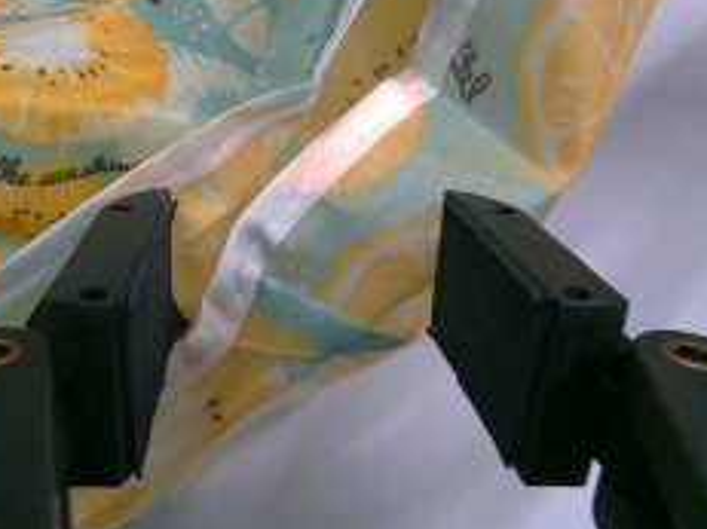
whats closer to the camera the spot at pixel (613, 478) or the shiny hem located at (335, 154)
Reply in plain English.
Depth-wise, of the spot at pixel (613, 478) and the shiny hem located at (335, 154), the nearer is the spot at pixel (613, 478).
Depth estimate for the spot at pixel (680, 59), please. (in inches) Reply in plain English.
The spot at pixel (680, 59) appears at a camera distance of 11.4 inches.
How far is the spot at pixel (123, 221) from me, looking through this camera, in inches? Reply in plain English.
The spot at pixel (123, 221) is at a depth of 3.4 inches.
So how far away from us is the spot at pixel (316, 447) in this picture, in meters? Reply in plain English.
The distance from the camera to the spot at pixel (316, 447) is 0.159 meters.
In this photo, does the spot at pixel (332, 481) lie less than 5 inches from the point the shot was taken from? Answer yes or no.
no
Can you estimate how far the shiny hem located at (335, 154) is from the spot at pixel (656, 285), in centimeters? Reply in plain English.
The direct distance between the spot at pixel (656, 285) and the shiny hem located at (335, 154) works out to 14.3 centimeters.
